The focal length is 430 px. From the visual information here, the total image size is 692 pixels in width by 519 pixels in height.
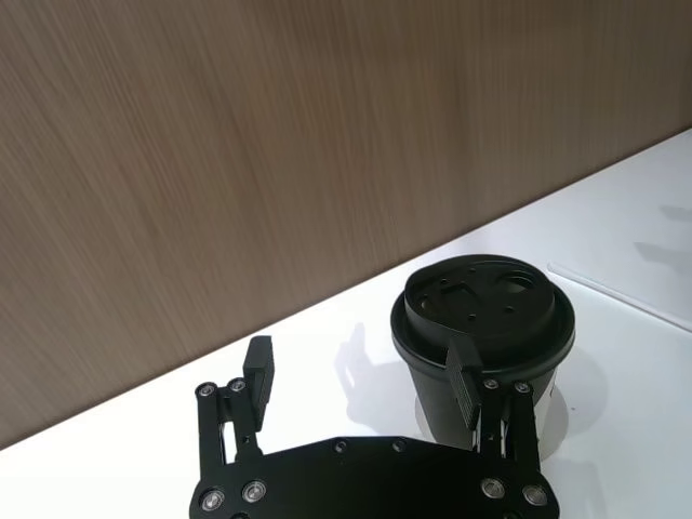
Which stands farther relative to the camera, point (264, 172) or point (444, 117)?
point (444, 117)

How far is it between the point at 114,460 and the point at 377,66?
1.175ft

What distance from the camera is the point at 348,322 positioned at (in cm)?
38.4

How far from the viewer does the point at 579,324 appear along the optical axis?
0.324 metres

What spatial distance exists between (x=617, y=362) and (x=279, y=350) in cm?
25.7

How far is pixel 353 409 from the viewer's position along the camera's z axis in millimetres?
304

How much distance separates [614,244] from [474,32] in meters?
0.231

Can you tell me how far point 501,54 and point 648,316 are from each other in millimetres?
251

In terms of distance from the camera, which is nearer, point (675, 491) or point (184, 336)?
point (675, 491)

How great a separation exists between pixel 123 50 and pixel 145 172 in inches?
2.96

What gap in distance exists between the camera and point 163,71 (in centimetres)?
26.9

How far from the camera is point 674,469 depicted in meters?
0.222

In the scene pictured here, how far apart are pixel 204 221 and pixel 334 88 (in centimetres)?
14.1

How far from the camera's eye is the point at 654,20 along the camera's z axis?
17.41 inches

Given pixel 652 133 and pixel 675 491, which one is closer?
pixel 675 491

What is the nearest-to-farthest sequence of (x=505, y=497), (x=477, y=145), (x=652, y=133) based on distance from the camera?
(x=505, y=497) → (x=477, y=145) → (x=652, y=133)

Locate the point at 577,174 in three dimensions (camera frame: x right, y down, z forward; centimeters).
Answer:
(27.2, -10.6, 49.8)

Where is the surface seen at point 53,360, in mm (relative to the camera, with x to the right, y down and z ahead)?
(-222, 73, 320)

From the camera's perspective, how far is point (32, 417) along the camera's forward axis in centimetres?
33.6

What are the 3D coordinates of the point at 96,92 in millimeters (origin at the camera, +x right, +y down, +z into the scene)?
(-152, -105, 257)

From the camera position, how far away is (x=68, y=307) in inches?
12.06

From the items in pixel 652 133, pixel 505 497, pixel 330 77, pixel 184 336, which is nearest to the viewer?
pixel 505 497

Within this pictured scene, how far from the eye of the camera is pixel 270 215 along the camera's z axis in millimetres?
346
